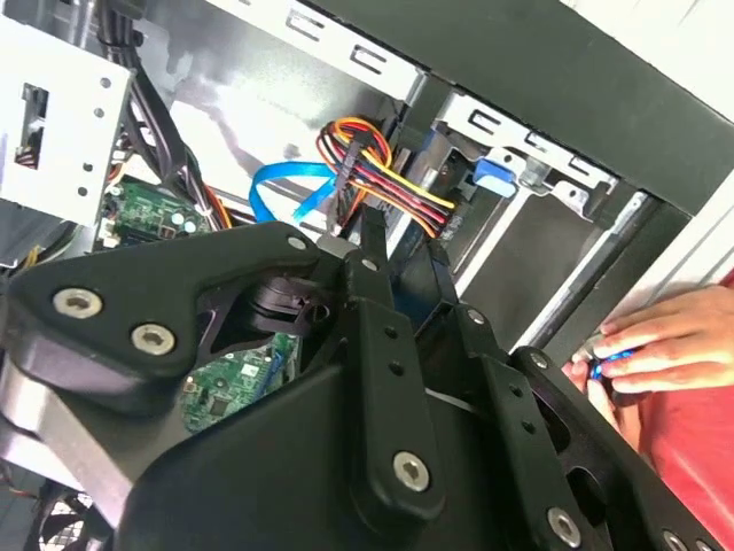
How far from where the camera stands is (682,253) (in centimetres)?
42.6

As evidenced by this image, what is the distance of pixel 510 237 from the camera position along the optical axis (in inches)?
11.50

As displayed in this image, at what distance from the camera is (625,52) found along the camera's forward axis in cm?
15.2

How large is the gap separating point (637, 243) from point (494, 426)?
5.89 inches

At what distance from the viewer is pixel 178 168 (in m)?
0.22

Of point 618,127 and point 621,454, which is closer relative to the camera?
point 621,454

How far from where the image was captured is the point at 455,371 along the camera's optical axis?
10.6cm

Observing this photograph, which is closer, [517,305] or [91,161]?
[91,161]

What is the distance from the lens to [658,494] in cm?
8.6

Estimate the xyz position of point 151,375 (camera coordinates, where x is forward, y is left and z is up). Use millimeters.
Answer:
(62, 29, -14)

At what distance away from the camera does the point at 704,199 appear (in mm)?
185

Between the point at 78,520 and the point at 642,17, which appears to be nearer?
the point at 642,17

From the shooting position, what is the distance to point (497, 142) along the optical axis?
16.7 centimetres

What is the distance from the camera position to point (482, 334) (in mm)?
118

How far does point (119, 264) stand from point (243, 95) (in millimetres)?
259

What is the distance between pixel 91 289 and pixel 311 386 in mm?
38

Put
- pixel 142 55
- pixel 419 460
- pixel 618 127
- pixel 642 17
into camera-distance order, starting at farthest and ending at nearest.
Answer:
pixel 642 17 → pixel 142 55 → pixel 618 127 → pixel 419 460

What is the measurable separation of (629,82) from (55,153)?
0.20 metres

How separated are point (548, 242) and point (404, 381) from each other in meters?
0.20

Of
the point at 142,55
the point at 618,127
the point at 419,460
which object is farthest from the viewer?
the point at 142,55

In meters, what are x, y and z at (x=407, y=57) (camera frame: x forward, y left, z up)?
(0.147, -0.014, 0.070)

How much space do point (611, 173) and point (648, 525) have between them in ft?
0.46

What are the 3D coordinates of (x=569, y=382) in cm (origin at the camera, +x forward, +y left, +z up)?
(11.3, -5.1, -2.7)
